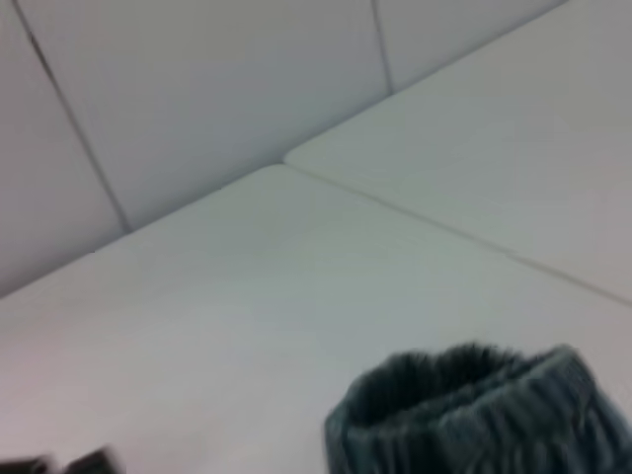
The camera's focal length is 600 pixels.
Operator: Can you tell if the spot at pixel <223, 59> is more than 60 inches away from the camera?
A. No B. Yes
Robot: A
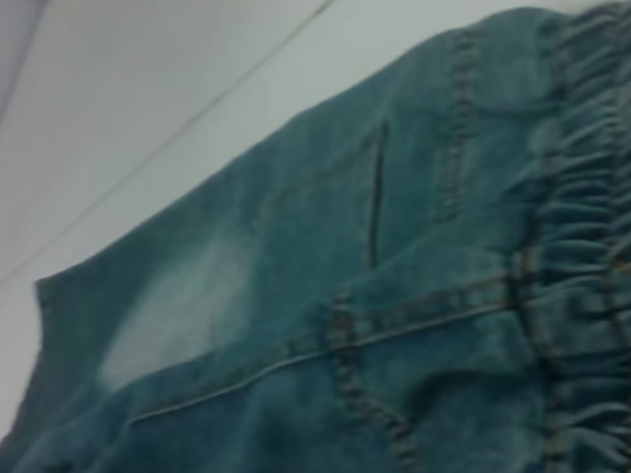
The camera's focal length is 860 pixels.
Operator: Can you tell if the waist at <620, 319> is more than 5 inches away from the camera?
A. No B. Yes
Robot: B
